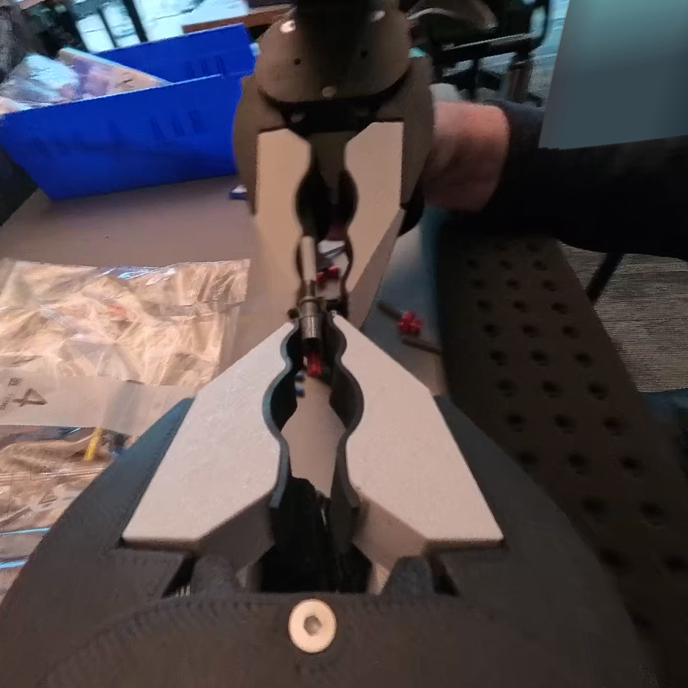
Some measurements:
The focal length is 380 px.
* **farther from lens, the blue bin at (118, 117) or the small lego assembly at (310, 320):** the blue bin
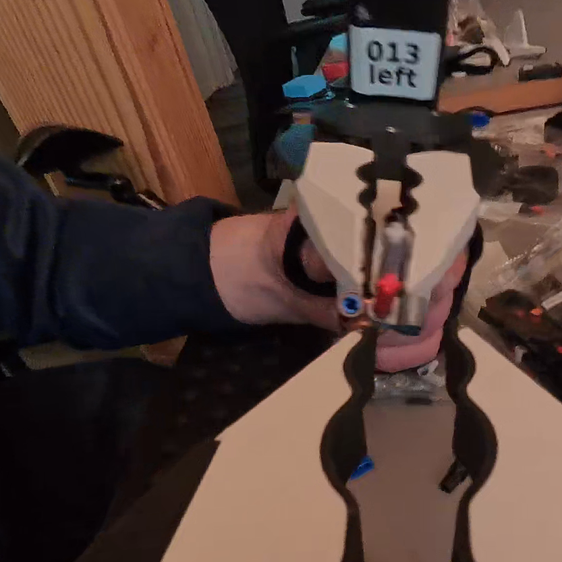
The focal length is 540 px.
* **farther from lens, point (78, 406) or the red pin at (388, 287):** point (78, 406)
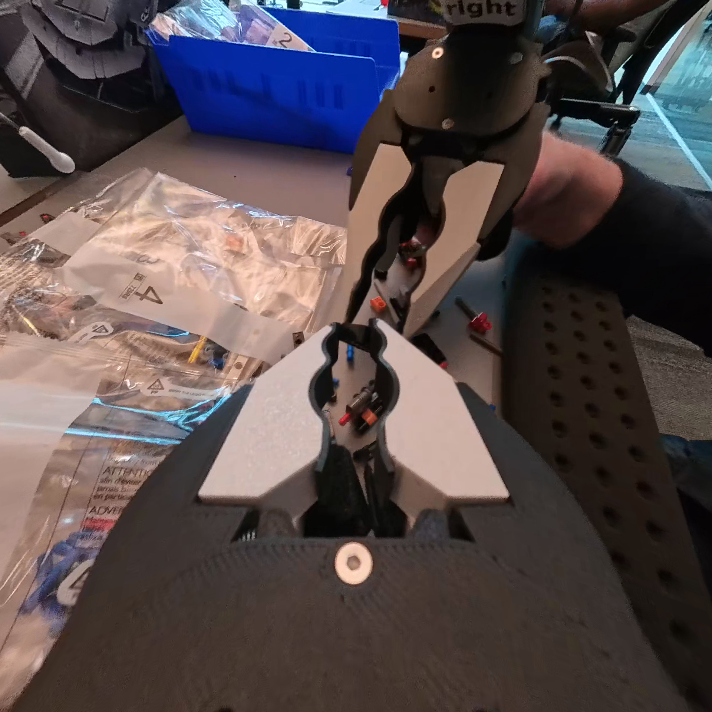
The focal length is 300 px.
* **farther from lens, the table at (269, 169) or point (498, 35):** the table at (269, 169)
